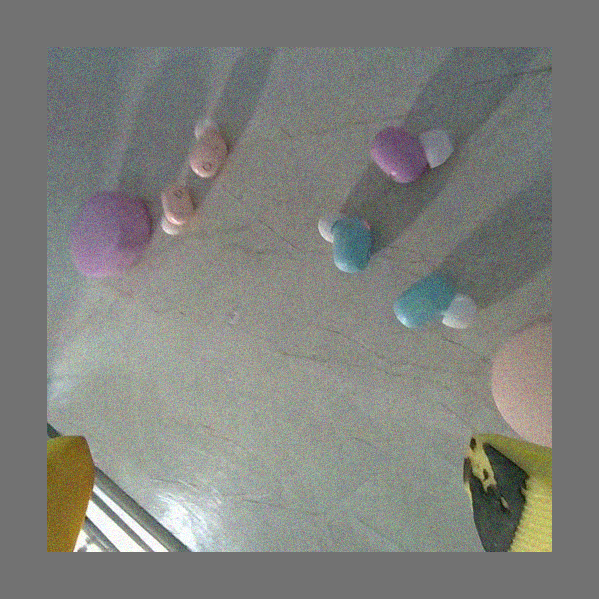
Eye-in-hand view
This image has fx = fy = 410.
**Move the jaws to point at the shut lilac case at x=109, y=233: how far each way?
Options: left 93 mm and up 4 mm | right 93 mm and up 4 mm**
left 93 mm and up 4 mm

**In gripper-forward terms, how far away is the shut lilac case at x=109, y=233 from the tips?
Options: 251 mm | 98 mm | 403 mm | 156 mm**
156 mm

